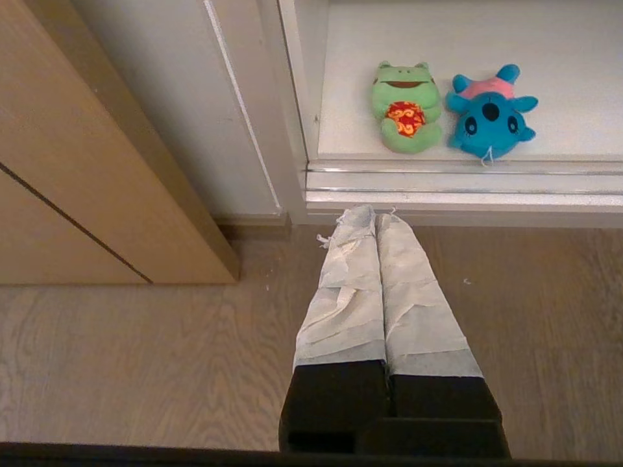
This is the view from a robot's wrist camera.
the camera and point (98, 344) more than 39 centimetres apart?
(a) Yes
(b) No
(a)
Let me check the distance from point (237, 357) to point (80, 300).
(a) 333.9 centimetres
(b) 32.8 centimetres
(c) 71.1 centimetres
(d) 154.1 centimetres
(b)
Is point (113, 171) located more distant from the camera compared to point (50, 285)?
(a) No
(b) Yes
(a)
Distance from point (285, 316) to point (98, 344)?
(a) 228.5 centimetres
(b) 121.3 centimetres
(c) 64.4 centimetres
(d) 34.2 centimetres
(d)
